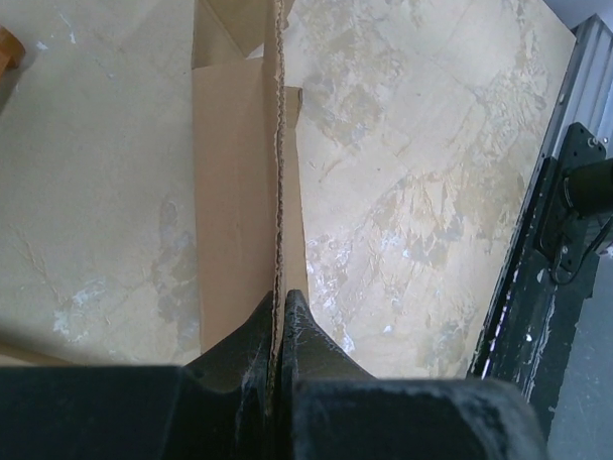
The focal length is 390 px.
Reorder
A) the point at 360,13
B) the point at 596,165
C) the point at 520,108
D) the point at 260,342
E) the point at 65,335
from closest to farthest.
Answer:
the point at 260,342, the point at 65,335, the point at 360,13, the point at 596,165, the point at 520,108

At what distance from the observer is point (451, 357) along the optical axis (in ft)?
1.300

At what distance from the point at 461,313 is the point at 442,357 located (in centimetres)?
5.2

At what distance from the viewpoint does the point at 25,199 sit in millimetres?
267

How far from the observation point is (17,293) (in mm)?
257

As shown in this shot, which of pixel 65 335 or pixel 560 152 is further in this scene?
pixel 560 152

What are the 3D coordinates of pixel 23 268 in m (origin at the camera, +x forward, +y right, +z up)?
(0.261, -0.190, -0.026)

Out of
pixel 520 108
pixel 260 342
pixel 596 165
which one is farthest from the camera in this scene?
pixel 520 108

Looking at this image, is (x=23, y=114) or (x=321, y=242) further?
(x=321, y=242)

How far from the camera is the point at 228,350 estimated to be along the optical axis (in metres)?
0.087

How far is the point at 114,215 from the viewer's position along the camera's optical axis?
0.946ft

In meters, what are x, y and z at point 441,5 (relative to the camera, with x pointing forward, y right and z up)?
(0.464, 0.160, 0.266)

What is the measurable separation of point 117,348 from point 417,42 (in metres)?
0.425

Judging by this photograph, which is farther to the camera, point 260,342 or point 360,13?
point 360,13

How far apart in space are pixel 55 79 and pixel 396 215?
310 mm

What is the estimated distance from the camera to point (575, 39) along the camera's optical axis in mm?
572

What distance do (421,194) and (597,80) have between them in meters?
0.388

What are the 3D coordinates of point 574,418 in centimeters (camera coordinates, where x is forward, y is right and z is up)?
(44.7, 31.0, -21.8)

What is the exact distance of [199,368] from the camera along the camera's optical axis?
7.5 centimetres

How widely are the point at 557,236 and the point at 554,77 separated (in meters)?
0.230

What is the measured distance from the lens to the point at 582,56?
1.854 feet

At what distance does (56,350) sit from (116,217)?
99mm

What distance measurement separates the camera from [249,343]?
0.091 m
